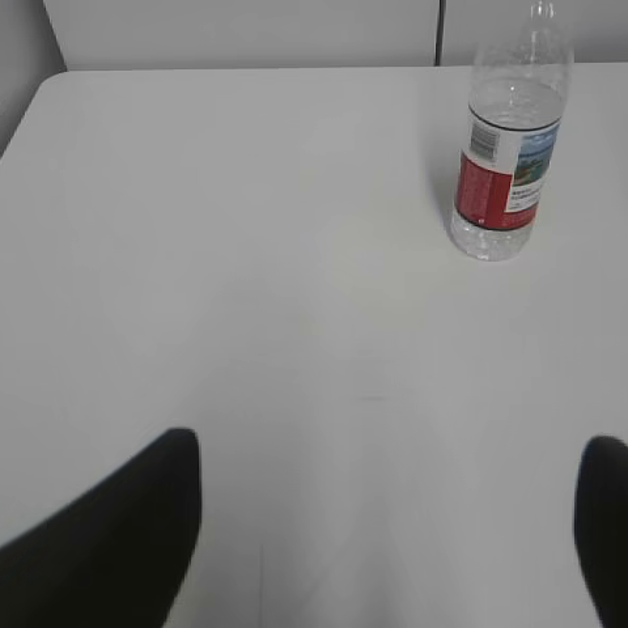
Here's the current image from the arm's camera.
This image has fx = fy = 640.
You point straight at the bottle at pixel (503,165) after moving 7.3 cm to the right and 0.4 cm up.
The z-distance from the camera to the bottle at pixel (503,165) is 43.0 cm.
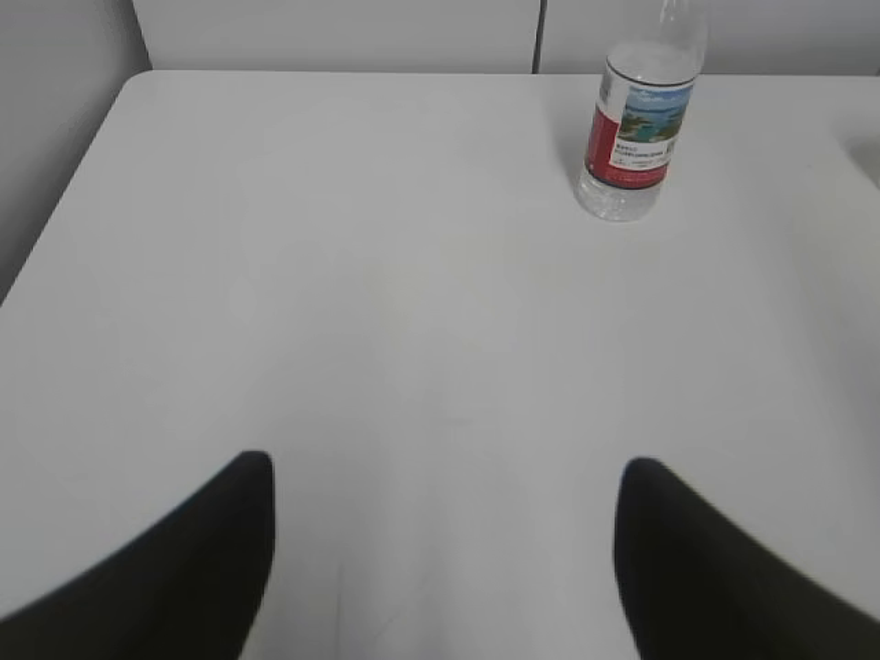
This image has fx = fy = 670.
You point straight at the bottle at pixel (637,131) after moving 13.9 cm to the right and 2.2 cm up.
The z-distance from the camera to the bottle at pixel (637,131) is 50.4 cm.
